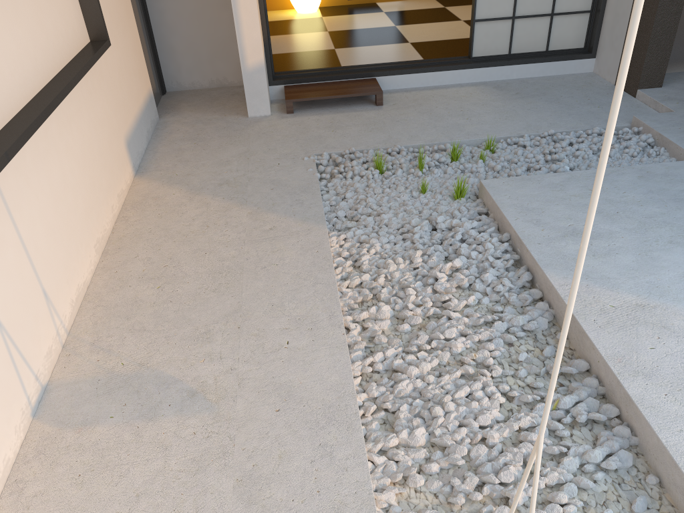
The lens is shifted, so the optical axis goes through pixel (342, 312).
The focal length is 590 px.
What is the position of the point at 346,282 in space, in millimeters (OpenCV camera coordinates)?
(19, -126, 2534)

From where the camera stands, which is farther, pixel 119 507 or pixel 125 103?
pixel 125 103

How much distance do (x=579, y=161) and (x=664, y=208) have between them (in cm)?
77

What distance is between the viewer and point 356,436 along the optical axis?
1829mm

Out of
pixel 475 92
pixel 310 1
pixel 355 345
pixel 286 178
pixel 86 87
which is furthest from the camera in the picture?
pixel 310 1

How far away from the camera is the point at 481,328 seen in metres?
2.28

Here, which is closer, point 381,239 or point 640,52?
point 381,239

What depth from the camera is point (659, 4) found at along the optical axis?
3.78 m

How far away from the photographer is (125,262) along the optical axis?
2.73 m

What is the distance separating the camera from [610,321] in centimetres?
211

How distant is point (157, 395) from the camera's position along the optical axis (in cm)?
202

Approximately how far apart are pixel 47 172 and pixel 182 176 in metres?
1.23

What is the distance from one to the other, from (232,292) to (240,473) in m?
0.94

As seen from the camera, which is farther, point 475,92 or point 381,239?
point 475,92

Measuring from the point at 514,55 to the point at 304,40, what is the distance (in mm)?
1959

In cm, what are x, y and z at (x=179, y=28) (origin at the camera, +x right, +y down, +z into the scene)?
(-126, -221, 458)

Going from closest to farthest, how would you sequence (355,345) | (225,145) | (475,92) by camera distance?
(355,345) → (225,145) → (475,92)

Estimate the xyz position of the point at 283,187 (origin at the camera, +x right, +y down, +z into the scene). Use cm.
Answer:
(-33, -70, 328)

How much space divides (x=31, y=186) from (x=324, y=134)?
2.15m

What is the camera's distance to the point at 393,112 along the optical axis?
164 inches

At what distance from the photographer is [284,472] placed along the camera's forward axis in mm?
1734

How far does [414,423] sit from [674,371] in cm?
85

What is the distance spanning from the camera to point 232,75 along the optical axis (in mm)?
4834
